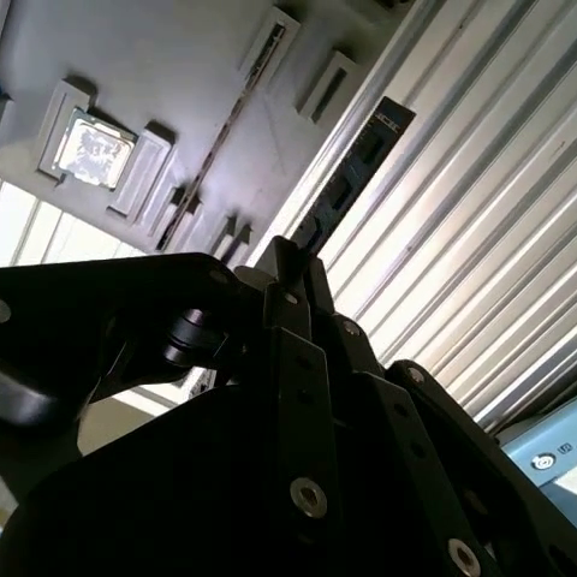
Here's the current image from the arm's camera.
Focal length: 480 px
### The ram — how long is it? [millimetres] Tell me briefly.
Lengthwise, the ram comes in at around 51 mm.

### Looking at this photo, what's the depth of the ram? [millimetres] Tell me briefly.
In camera coordinates, the ram has a depth of 141 mm.

